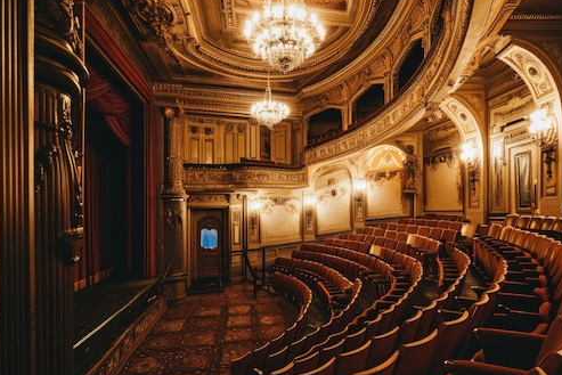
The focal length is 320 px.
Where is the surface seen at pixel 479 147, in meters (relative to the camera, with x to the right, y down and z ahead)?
(3.35, -0.67, 5.24)

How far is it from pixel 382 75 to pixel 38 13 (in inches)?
209

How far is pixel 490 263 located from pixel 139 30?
165 inches

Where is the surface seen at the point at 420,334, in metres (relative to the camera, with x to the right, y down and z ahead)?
(0.60, 0.63, 1.36)

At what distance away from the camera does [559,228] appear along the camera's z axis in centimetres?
290

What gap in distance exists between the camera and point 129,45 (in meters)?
3.83

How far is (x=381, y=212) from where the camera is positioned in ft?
23.7

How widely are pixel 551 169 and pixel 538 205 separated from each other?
21.2 inches

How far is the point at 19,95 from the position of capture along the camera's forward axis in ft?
2.58

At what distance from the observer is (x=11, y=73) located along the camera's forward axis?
0.76 meters

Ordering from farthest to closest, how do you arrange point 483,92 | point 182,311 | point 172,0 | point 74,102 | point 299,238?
point 299,238, point 483,92, point 182,311, point 172,0, point 74,102

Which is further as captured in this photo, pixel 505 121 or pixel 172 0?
pixel 505 121

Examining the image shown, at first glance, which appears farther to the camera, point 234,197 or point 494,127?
point 234,197

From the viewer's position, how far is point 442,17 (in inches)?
126

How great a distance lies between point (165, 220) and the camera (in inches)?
198

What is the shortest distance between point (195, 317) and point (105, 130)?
2560 millimetres

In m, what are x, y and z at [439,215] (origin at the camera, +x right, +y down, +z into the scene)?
(3.24, 0.58, 6.40)

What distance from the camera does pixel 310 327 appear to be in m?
2.99

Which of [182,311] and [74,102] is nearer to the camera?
[74,102]

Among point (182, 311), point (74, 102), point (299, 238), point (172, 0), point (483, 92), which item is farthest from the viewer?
point (299, 238)

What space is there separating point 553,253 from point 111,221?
4649mm

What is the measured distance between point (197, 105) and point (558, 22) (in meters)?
5.33

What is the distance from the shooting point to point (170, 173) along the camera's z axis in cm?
514
